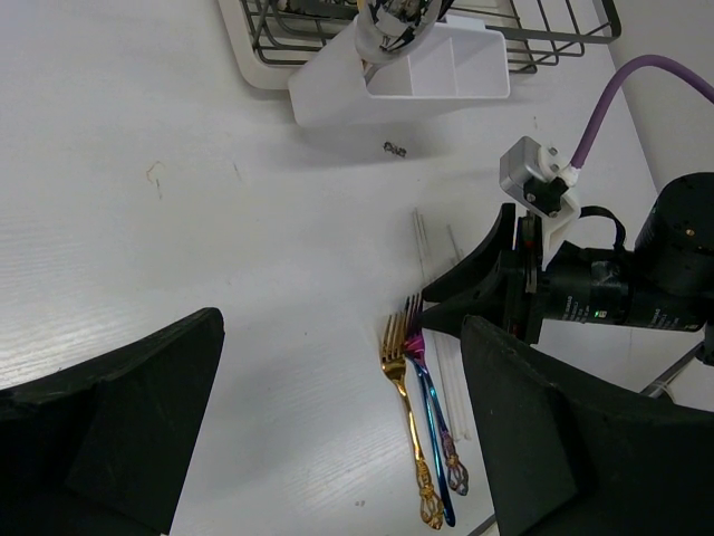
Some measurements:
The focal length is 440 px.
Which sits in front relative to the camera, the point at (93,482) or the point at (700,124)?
point at (93,482)

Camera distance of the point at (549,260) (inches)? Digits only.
11.9

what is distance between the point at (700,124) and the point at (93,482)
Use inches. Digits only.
35.6

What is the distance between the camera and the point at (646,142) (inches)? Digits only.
30.1

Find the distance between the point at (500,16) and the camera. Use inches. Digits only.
21.3

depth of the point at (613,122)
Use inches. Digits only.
28.5

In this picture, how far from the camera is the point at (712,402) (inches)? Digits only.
27.7

